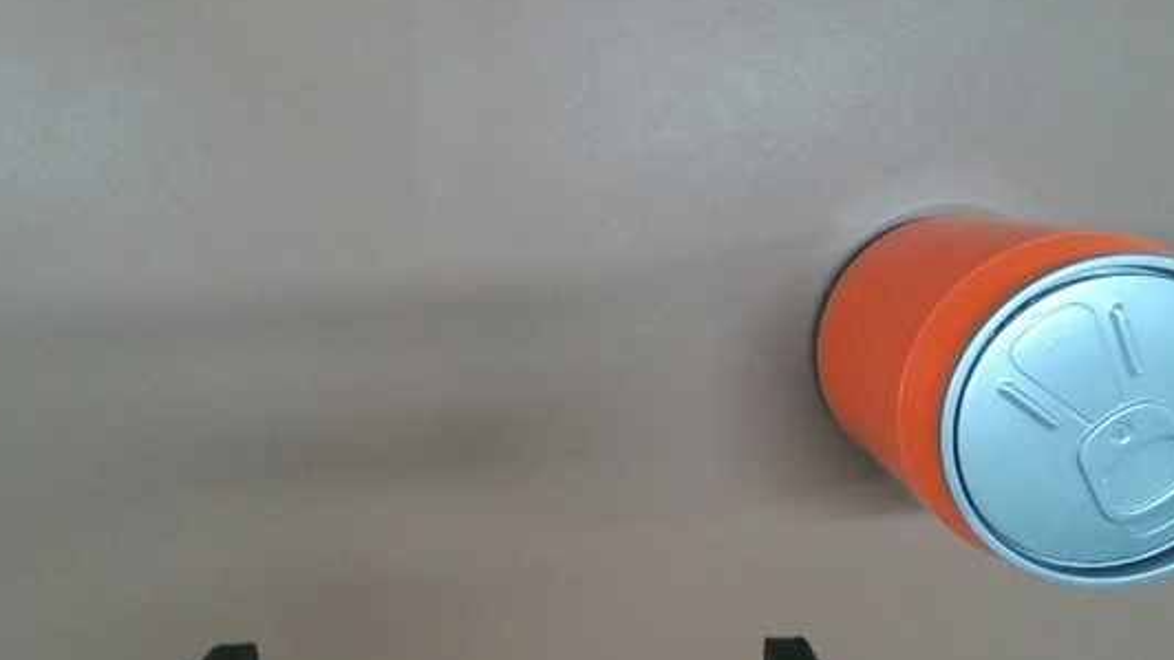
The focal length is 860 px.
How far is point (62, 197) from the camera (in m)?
0.603
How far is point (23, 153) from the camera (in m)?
0.598
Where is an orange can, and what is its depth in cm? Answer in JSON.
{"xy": [1058, 382], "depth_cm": 40.1}
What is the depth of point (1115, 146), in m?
0.572
